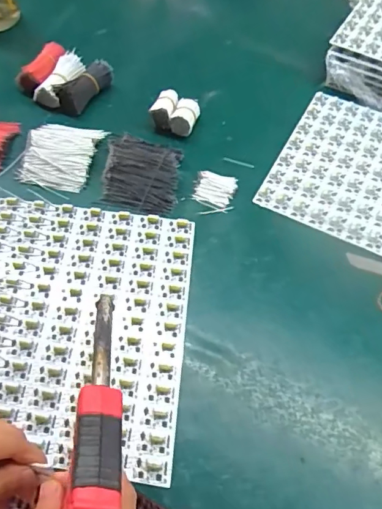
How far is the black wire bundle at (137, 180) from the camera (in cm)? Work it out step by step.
Edges: (103, 171), (178, 184)
Actual size ≈ 9.7 cm
Size in pixels = √((178 - 103)² + (184 - 171)²) = 76 px
Focal length ≈ 460 px
Distance = focal length · actual size / size in pixels = 460 · 9.7 / 76 = 58.7 cm
